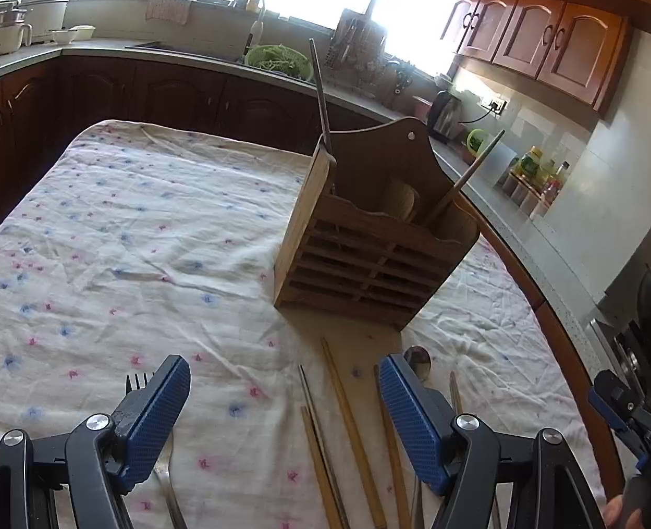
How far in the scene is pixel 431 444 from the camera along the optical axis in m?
0.072

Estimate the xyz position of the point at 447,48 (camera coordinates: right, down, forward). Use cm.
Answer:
(70.9, -116.4, 137.1)

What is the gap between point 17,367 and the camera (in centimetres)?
13.2

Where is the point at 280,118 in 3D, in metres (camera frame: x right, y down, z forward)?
(-0.159, -0.557, 1.131)

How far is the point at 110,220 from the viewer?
0.889 ft

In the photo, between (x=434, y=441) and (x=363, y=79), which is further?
(x=363, y=79)

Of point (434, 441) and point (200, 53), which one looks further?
point (200, 53)

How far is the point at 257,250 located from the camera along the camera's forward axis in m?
0.327

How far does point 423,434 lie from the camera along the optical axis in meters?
0.078

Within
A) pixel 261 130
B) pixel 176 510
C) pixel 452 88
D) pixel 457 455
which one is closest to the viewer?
pixel 457 455

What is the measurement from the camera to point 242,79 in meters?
1.000

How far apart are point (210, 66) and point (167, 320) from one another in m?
1.069

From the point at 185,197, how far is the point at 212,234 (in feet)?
0.249

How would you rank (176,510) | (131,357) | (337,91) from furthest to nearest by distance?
(337,91) → (131,357) → (176,510)

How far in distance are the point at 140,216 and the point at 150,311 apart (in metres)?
0.130

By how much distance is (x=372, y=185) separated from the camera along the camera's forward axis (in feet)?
0.924

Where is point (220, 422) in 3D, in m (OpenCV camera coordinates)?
(-0.066, 0.103, 0.184)

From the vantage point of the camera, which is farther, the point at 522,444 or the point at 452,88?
the point at 452,88

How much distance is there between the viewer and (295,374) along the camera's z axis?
23.8cm

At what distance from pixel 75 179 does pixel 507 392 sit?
58.7 cm

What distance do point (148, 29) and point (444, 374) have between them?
1.834 metres

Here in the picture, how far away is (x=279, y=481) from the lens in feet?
0.555

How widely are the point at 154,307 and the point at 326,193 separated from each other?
0.158m
